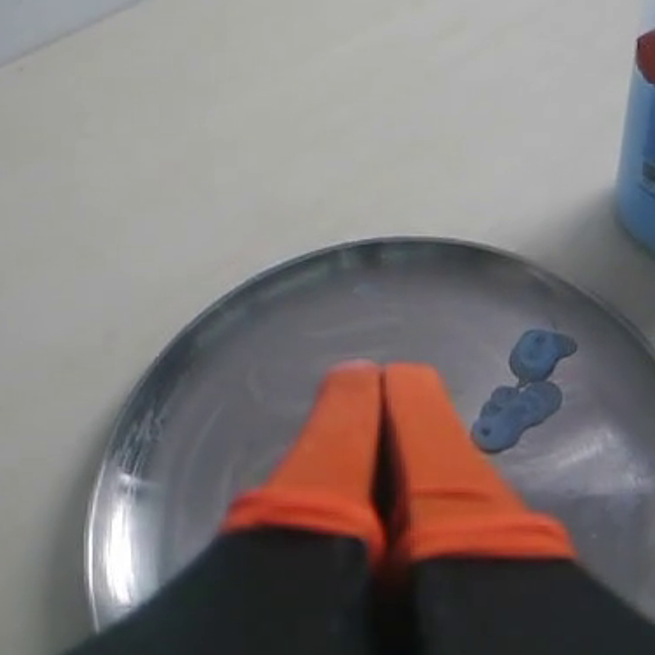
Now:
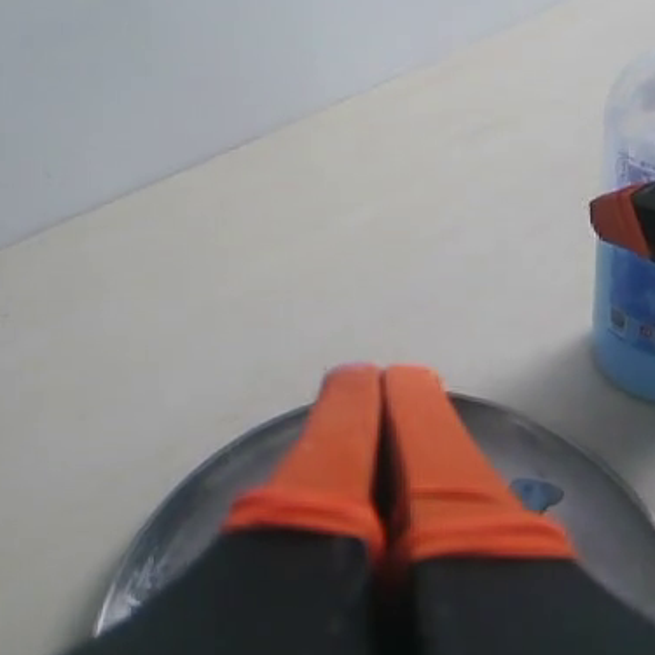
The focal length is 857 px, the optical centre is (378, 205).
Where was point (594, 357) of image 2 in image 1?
[618, 214]
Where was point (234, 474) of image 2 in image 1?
[228, 330]
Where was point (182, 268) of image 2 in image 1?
[172, 105]
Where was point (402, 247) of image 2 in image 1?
[412, 85]
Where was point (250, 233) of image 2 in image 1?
[246, 67]
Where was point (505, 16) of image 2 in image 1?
out of view
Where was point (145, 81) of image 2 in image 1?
out of view
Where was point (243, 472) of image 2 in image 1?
[238, 328]
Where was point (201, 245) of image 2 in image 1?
[193, 80]
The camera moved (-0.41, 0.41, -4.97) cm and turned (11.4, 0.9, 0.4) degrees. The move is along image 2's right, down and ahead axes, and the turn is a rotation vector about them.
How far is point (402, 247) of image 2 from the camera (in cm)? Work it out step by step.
Same point in image 1: (412, 85)
Lens distortion: small
Corrected for the turn = (412, 85) rotated by (-11.4, -0.9, -0.4) degrees = (398, 256)
Disparity in y = 256 - 247 = 9 px, too small to triangulate
Depth by eye: about 61.0 cm
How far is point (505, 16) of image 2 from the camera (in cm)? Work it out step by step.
Same point in image 1: out of view, so can't triangulate
Depth by eye: about 90.3 cm
